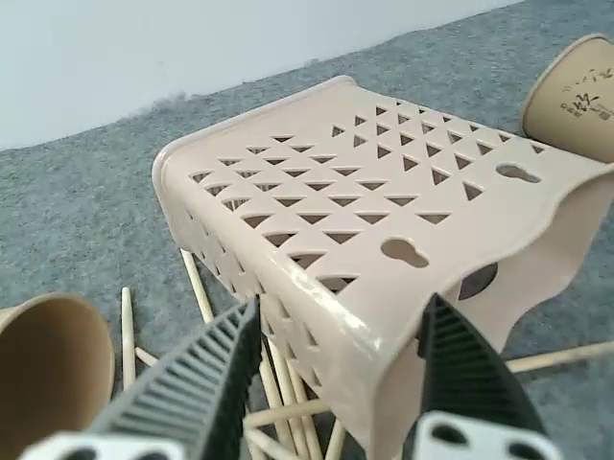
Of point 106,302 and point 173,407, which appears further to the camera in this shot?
point 106,302

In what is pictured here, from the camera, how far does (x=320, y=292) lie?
0.464 ft

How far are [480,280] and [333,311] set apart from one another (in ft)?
0.331

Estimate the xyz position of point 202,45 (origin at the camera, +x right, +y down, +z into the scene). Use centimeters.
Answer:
(-8.5, -16.2, 38.6)

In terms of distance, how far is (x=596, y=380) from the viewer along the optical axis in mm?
183

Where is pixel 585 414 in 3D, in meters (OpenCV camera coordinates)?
(0.116, 0.075, 0.176)

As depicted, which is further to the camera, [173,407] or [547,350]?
[547,350]

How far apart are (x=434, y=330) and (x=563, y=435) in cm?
11.0

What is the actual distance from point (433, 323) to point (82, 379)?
0.165 m

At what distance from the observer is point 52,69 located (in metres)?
0.357

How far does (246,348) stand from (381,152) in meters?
0.136

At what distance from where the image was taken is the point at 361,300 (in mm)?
137

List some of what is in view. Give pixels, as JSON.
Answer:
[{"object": "basket", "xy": [384, 216]}]

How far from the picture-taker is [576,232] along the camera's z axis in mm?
202

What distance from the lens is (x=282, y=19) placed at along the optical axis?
394 millimetres

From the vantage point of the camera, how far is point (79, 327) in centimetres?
20.1

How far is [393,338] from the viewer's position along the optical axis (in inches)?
4.96

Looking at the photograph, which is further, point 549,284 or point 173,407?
point 549,284
